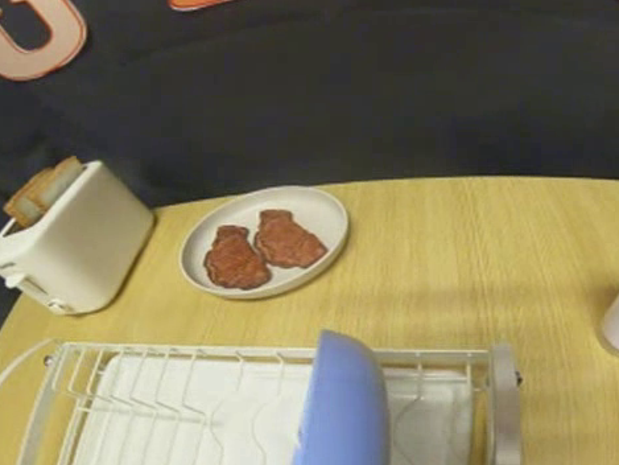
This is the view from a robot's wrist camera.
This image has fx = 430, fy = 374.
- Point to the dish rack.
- <151, 436>
